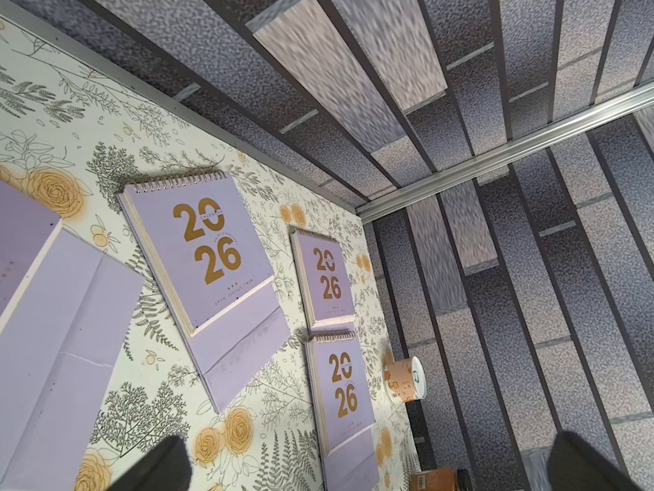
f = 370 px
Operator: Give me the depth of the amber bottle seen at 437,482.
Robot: 65.9 centimetres
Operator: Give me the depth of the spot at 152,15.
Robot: 38.5 centimetres
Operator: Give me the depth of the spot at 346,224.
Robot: 81.2 centimetres
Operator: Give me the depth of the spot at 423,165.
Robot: 82.5 centimetres
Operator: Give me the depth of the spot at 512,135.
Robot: 78.5 centimetres
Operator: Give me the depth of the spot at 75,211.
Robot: 31.6 centimetres
